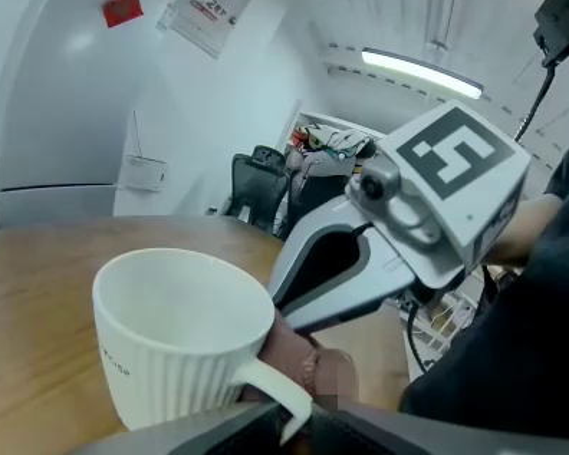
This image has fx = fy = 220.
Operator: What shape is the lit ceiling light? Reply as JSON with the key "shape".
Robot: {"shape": "long and narrow"}
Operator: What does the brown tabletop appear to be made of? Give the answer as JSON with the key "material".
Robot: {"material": "wood"}
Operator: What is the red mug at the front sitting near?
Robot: The mug is white, not red; it's near the gripper.
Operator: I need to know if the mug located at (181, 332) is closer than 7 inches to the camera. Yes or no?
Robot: yes
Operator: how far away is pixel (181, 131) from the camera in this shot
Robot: 56 inches
